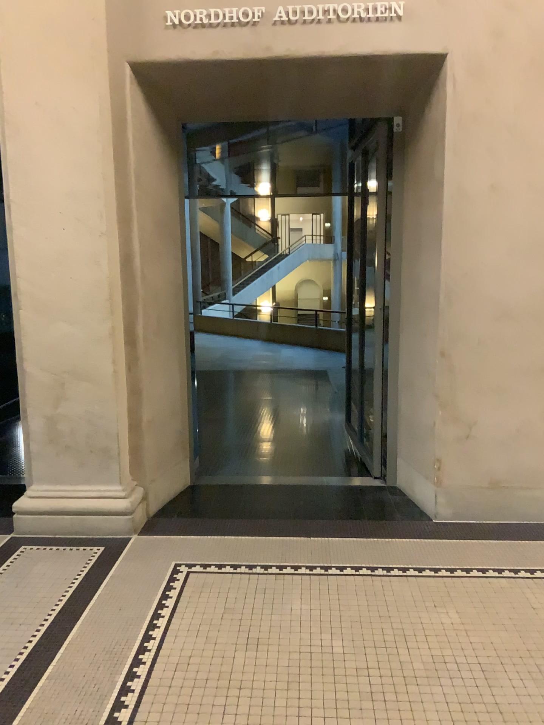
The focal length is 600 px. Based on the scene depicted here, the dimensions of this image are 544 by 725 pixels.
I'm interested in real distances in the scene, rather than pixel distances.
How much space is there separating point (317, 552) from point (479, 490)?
111 cm

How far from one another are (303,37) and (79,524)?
3069 millimetres

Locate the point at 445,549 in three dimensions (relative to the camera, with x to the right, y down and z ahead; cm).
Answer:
(95, 106, 328)

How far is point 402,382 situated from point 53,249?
2389mm

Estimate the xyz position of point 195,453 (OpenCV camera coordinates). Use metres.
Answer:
(-0.62, 0.81, 4.97)

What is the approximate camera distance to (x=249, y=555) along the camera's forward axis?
326cm

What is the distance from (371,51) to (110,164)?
5.18 feet

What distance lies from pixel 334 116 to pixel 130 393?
89.1 inches

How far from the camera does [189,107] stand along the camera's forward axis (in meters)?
3.86

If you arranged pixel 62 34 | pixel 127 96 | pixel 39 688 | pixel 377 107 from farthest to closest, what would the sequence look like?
pixel 377 107 → pixel 127 96 → pixel 62 34 → pixel 39 688

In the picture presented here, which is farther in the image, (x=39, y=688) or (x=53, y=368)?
(x=53, y=368)

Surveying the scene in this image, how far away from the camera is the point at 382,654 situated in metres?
2.42

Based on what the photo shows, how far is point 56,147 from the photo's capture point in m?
3.35

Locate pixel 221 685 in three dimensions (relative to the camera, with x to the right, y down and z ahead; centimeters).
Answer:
(-18, 123, 223)

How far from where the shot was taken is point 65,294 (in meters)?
3.47

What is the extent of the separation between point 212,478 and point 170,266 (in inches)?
64.9

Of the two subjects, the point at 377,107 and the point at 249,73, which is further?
the point at 377,107

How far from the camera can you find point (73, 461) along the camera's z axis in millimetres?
3613

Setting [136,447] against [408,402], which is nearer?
[136,447]

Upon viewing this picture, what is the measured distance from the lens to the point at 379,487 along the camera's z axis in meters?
4.32

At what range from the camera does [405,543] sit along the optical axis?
336cm

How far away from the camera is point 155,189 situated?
3.77 meters

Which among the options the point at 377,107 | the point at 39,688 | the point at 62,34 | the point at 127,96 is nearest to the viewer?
the point at 39,688
